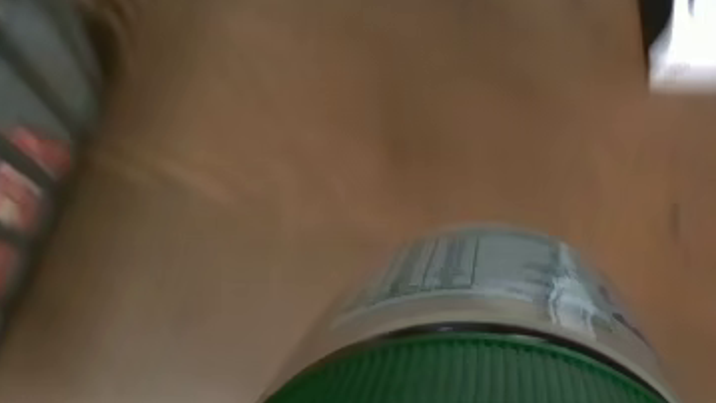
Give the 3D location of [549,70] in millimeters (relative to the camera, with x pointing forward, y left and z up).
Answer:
(530, -160, 109)

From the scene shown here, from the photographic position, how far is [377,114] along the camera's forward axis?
20.04 inches

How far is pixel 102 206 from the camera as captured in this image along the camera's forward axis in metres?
0.477

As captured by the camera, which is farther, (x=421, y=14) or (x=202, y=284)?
(x=421, y=14)

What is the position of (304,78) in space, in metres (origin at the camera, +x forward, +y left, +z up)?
(0.510, 0.038, 0.092)

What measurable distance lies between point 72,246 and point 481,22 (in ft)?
1.143

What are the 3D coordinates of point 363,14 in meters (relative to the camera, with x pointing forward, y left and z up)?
(0.525, -0.007, 0.146)

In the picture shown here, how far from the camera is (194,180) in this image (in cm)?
48.6

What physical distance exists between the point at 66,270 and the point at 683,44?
0.478 metres

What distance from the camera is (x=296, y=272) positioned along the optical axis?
47.8cm

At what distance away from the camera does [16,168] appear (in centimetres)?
44.8

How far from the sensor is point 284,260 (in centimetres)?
47.9

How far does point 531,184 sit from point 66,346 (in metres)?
0.351

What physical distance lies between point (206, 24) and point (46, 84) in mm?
120

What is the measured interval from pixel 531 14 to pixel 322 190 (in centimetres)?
23.2

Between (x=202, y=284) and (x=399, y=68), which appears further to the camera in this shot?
(x=399, y=68)

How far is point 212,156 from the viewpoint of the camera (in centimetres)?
49.1

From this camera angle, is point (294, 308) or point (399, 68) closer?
point (294, 308)

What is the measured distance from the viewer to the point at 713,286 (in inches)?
19.82

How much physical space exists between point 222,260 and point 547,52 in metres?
0.308

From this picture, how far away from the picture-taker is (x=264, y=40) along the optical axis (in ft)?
1.684
